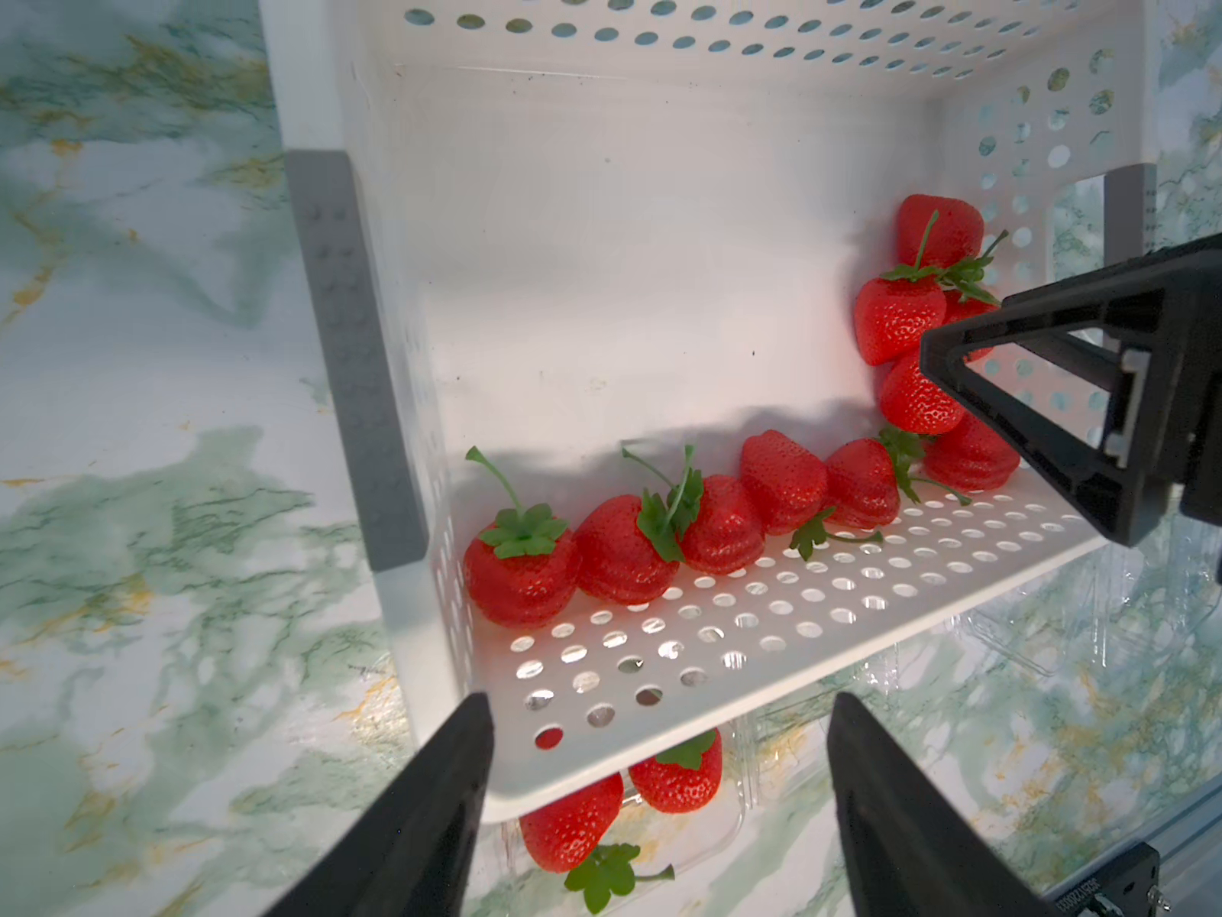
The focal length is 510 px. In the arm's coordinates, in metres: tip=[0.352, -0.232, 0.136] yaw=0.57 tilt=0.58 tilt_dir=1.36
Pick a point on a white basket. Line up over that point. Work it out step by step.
White basket: pixel (628, 208)
Spot straight below the gripper: (541, 575)
Offset right in the image ≈ 0.044 m
Offset up in the image ≈ 0.128 m
Image right, in the arm's axes = (cos(yaw), sin(yaw)) = (cos(0.57), sin(0.57)) = (0.842, 0.540)
Image up, in the arm's axes = (-sin(yaw), cos(yaw)) = (-0.540, 0.842)
Move = offset right · image right + offset up · image up = 0.044 · (0.842, 0.540) + 0.128 · (-0.540, 0.842) = (-0.032, 0.132) m
New position = tip + move = (0.352, -0.232) + (-0.032, 0.132) = (0.320, -0.100) m
Length of the move = √((-0.032)² + 0.132²) = 0.136 m
Already lined up (within 0.02 m)? 0.136 ≥ 0.02, so no
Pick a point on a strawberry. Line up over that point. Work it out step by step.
Strawberry: pixel (522, 558)
Spot straight below the gripper: (541, 575)
Offset right in the image ≈ -0.005 m
Offset up in the image ≈ 0.005 m
Image right, in the arm's axes = (cos(yaw), sin(yaw)) = (cos(0.57), sin(0.57)) = (0.842, 0.540)
Image up, in the arm's axes = (-sin(yaw), cos(yaw)) = (-0.540, 0.842)
Move = offset right · image right + offset up · image up = -0.005 · (0.842, 0.540) + 0.005 · (-0.540, 0.842) = (-0.007, 0.002) m
New position = tip + move = (0.352, -0.232) + (-0.007, 0.002) = (0.345, -0.230) m
Length of the move = √((-0.007)² + 0.002²) = 0.007 m
Already lined up (within 0.02 m)? 0.007 < 0.02, so yes
